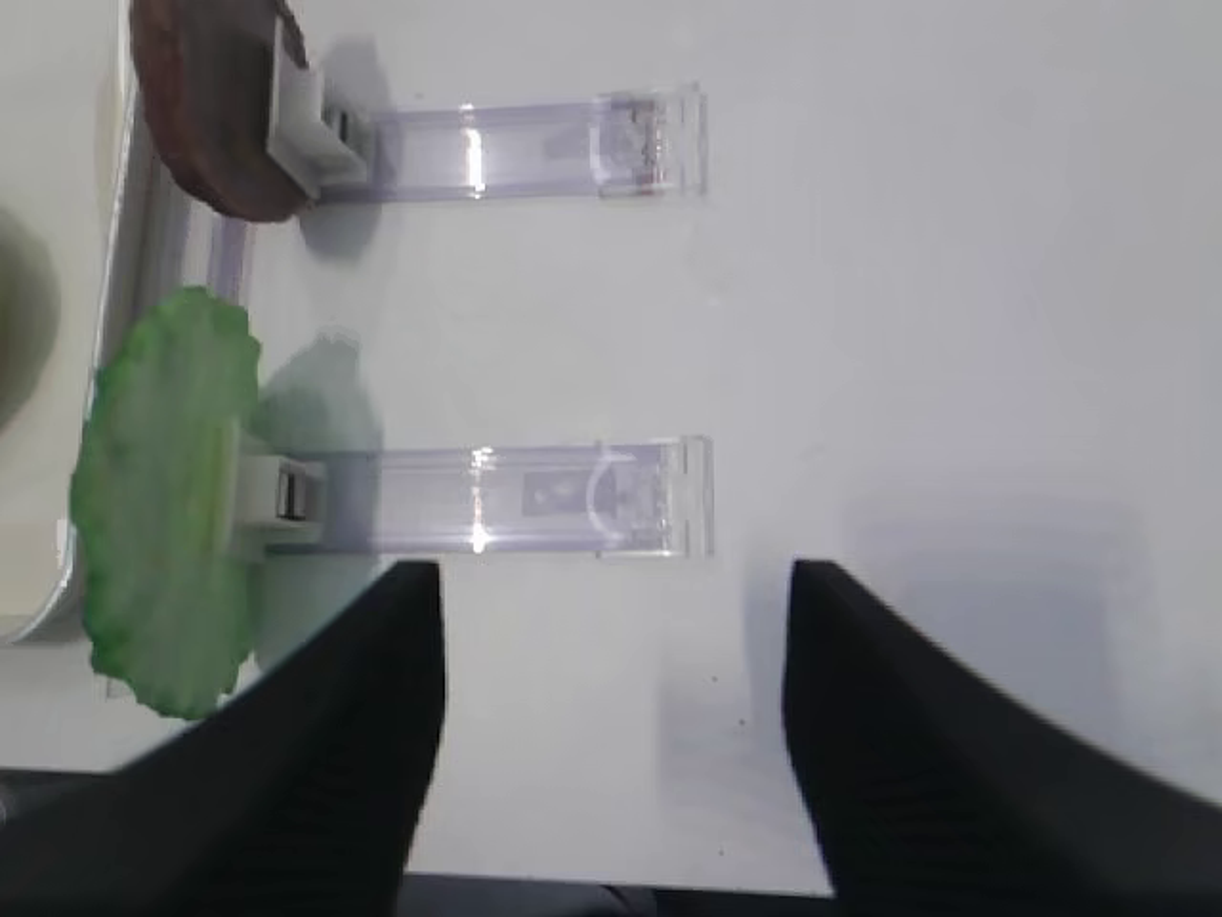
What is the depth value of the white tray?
Maybe 36 centimeters.
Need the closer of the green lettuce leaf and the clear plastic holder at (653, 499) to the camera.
The green lettuce leaf is closer.
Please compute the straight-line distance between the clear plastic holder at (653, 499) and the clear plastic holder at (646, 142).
That's roughly 13 centimeters.
